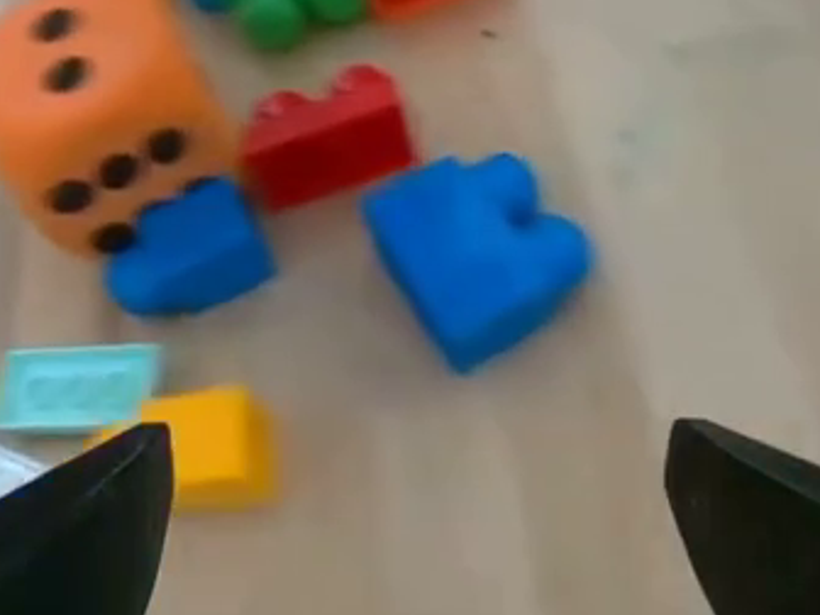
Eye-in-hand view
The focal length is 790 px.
- Does the small blue block located at (486, 259) show up to the right of the hand in the frame? (yes/no)
- Yes.
- To reach the small blue block located at (486, 259) in this image, which way should the red block located at (328, 142) go vertically?
- Down.
- right or left: where does the orange die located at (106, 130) have to go to get to the red block located at (328, 142)?
- Right.
- In the displayed image, does the orange die lie down or up relative to the small blue block located at (486, 259)?
- Up.
- Quick check: if the gripper pushes 50 cm straight ahead, do the fingertips stop short of the red block located at (328, 142)? (yes/no)
- No.
- Would the fingertips stop short of the small blue block located at (486, 259) with the gripper advancing 8.4 cm? (yes/no)
- Yes.
